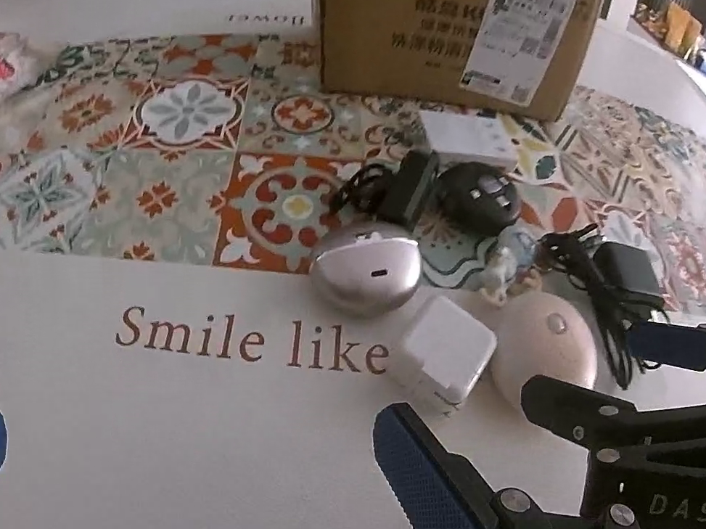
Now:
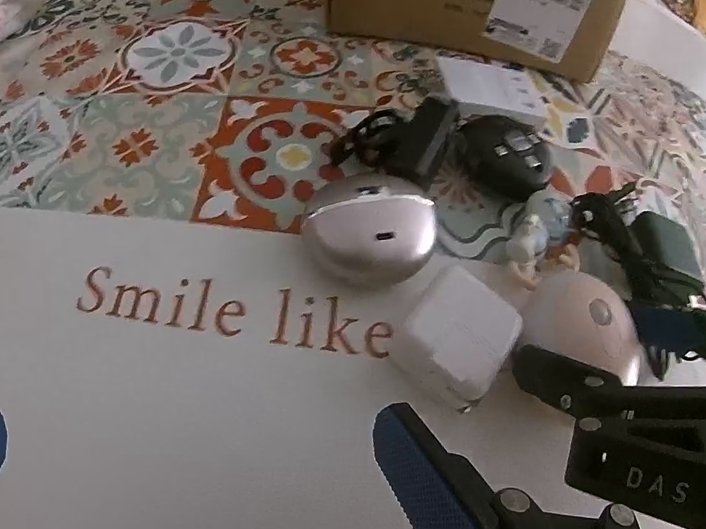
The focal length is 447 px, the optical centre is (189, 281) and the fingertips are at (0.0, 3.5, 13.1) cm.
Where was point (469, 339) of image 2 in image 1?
[453, 354]
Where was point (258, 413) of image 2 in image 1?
[279, 425]
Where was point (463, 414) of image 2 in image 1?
[448, 417]
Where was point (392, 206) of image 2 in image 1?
[384, 248]
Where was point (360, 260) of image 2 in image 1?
[360, 294]
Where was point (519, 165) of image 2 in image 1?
[491, 206]
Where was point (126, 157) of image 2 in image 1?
[149, 208]
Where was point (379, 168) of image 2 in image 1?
[371, 215]
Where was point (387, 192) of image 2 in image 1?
[380, 236]
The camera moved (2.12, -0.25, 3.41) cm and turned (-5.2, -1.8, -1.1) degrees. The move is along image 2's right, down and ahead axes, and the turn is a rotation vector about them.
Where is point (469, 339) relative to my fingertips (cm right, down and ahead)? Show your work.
Same point in image 1: (453, 354)
Lens distortion: too large to triangulate
Depth ≈ 14.3 cm
Right of the camera ≈ 10.5 cm
Down from the camera ≈ 2.2 cm
From the fingertips = (right, down, depth) − fingertips = (10.5, 2.2, 14.3) − (0.0, 3.5, 13.1) = (10.5, -1.3, 1.2) cm
Between the fingers? no
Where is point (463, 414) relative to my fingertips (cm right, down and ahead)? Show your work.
Same point in image 1: (448, 417)
Lens distortion: too large to triangulate
Depth ≈ 15.7 cm
Right of the camera ≈ 11.6 cm
Down from the camera ≈ 5.6 cm
From the fingertips = (right, down, depth) − fingertips = (11.6, 5.6, 15.7) − (0.0, 3.5, 13.1) = (11.6, 2.1, 2.6) cm
Between the fingers? no
